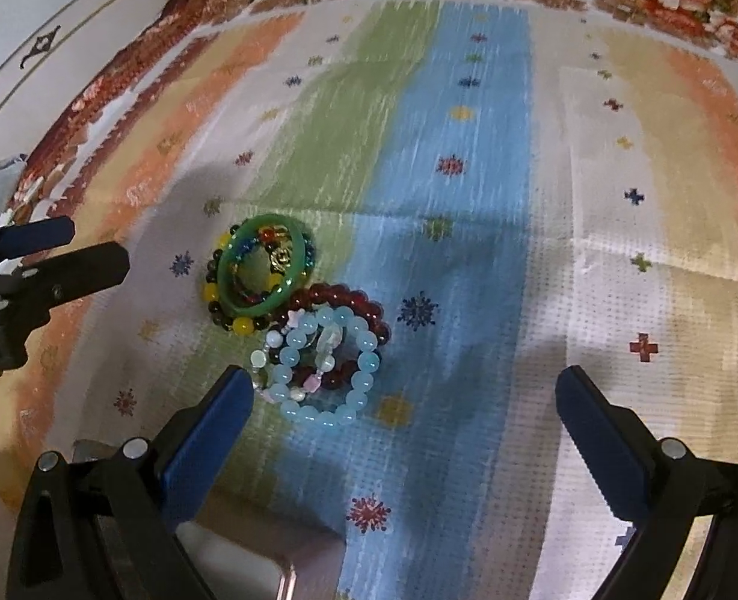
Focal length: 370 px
> Which one is more in the foreground, pixel (299, 95) or pixel (273, 392)?
Between pixel (273, 392) and pixel (299, 95), the nearer to the camera turns out to be pixel (273, 392).
> how far pixel (200, 29) from pixel (299, 95)
(Unit: cm) Roughly is fine.
Pixel (200, 29) and pixel (299, 95) sit about 50 centimetres from each other.
> Estimate, in the real 3D scene, the distance from pixel (273, 392) to pixel (183, 371). (Unit: cm) Roughly is fine.
Pixel (183, 371) lies at a distance from pixel (273, 392) of about 8 centimetres.
